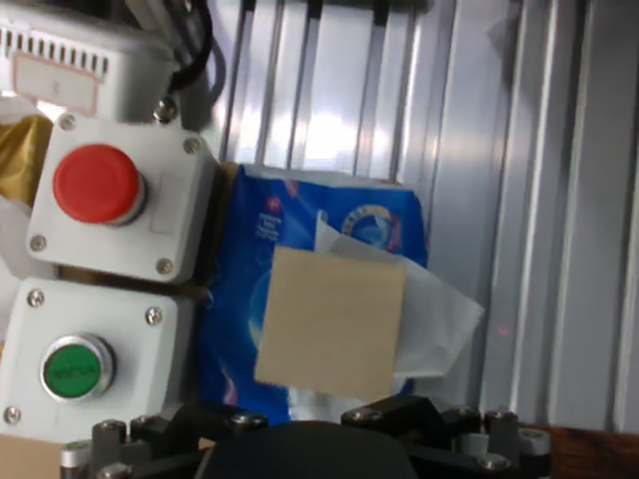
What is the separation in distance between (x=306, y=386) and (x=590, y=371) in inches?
7.28

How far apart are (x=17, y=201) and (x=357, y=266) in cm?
18.4

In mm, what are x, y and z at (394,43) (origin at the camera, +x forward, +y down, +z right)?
(361, -118, 45)

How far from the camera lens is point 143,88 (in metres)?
0.176

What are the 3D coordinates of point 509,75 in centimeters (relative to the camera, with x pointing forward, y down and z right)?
(35.9, -9.8, 11.3)

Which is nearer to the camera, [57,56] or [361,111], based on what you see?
[57,56]

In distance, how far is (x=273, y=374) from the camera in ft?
0.835

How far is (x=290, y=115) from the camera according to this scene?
35.8 cm

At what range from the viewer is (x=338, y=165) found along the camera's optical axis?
0.355 meters

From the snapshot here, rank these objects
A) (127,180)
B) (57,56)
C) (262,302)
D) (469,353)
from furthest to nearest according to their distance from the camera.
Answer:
(469,353) > (262,302) > (127,180) > (57,56)

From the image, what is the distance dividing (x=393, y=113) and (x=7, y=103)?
214mm

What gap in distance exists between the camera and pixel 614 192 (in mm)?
354

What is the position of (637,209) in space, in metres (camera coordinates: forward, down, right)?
(0.354, -0.018, 0.185)

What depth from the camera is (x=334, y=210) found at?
30.5cm

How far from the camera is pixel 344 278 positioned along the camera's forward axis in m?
0.259

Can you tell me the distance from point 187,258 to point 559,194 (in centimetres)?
21.8

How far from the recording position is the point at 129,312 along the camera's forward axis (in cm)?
26.8

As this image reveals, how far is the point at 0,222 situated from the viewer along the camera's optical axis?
282 millimetres

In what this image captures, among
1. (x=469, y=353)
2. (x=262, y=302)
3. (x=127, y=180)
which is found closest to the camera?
(x=127, y=180)

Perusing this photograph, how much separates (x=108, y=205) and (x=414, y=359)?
0.539 ft

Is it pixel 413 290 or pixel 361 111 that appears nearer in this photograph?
pixel 413 290

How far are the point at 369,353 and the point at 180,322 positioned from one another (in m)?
0.087
